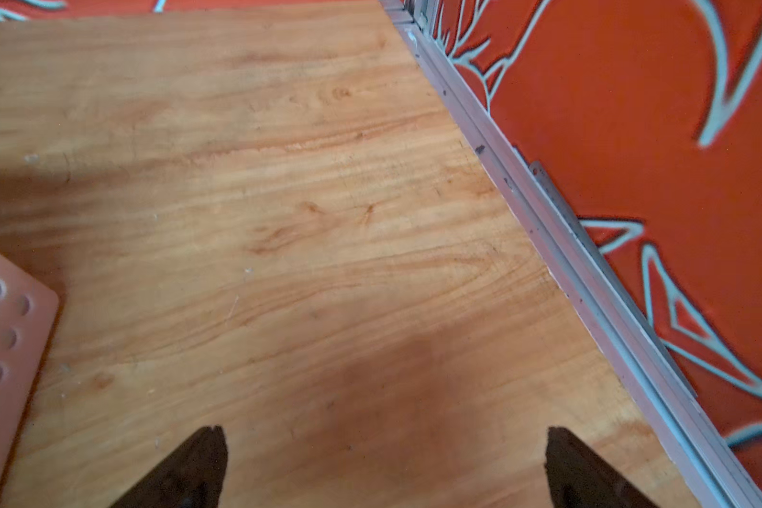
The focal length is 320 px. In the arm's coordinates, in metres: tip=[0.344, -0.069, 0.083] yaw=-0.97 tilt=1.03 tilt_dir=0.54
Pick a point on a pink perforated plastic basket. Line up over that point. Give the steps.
Pink perforated plastic basket: pixel (8, 339)
Spot straight below the gripper: (377, 461)
Gap right in the image ≈ -0.166 m
Gap up in the image ≈ 0.040 m
Image right, in the arm's axes = (cos(yaw), sin(yaw)) = (cos(-0.97), sin(-0.97)) = (0.565, -0.825)
Image up, in the arm's axes = (-sin(yaw), cos(yaw)) = (0.825, 0.565)
Move = gap right * image right + gap up * image up = -0.166 * (0.565, -0.825) + 0.040 * (0.825, 0.565) = (-0.061, 0.160) m
Goal = tip + move = (0.344, -0.069) + (-0.061, 0.160) = (0.283, 0.091) m
Distance to move = sqrt((-0.061)^2 + 0.160^2) = 0.171 m
Already lined up (within 0.02 m)? 0.171 >= 0.02, so no
